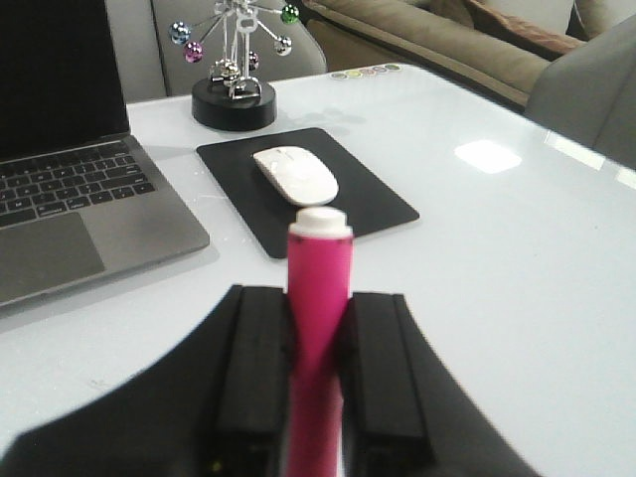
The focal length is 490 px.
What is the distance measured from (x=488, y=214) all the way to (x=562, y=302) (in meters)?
0.122

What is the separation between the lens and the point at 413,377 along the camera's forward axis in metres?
0.085

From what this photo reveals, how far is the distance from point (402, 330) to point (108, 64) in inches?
19.32

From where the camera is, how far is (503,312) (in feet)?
1.274

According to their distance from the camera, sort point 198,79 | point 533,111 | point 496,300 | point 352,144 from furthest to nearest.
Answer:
point 533,111, point 198,79, point 352,144, point 496,300

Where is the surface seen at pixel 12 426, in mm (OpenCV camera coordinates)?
(-173, 119, 276)

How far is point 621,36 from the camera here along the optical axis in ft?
2.672

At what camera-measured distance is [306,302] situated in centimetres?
10.7

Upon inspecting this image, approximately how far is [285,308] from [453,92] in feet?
2.363

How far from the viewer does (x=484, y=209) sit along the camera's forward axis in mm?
506

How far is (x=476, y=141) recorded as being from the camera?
0.633 m

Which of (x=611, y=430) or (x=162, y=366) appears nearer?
(x=162, y=366)

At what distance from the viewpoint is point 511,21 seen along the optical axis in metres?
1.261

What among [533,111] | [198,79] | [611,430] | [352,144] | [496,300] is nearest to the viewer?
[611,430]

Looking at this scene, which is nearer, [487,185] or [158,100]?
[487,185]

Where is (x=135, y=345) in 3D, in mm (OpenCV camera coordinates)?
(-123, 86, 329)

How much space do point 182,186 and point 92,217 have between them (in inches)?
3.69

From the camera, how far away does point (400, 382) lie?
0.274ft

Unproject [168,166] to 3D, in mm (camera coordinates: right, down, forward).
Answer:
(-158, -52, 512)

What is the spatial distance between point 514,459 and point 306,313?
51 mm

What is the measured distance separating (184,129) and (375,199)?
0.248m

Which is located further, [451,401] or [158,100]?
[158,100]

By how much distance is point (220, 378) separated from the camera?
0.083 metres
